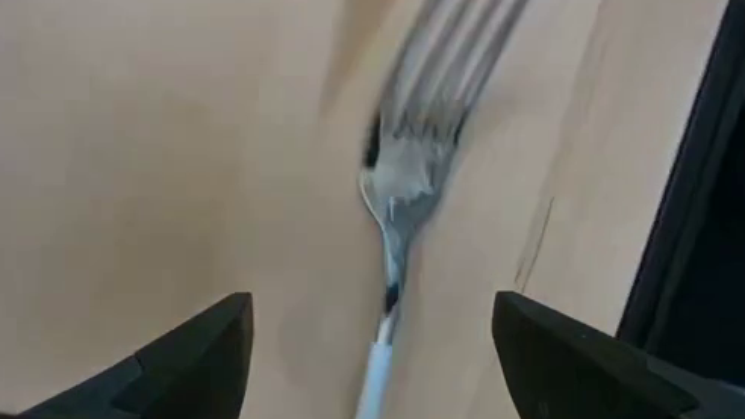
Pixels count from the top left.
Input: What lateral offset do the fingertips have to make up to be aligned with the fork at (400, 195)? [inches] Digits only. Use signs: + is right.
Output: 0.3
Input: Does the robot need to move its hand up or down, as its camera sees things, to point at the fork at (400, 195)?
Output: up
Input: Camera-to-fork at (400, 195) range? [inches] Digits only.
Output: 5.0
